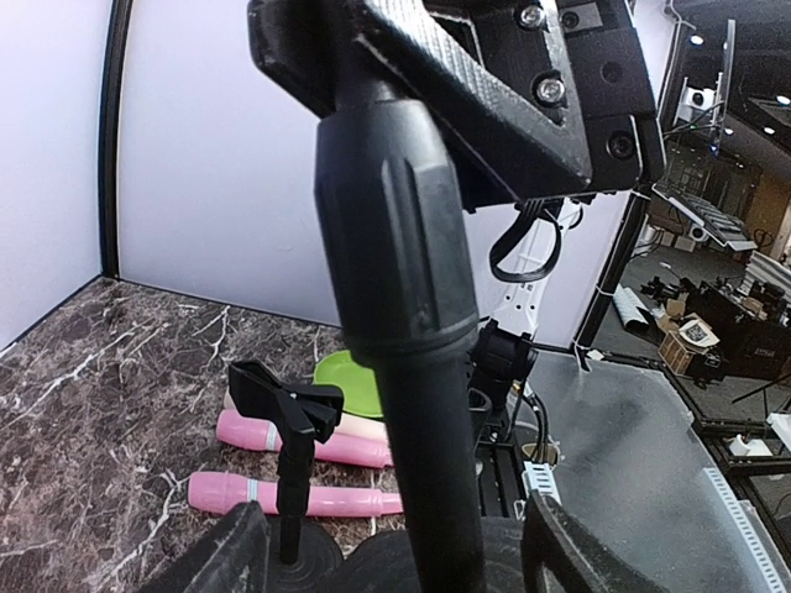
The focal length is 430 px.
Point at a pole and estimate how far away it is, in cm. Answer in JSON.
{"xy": [419, 433], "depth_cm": 7.1}
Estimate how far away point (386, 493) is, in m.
0.425
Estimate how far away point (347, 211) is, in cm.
6.2
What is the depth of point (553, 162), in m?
0.088
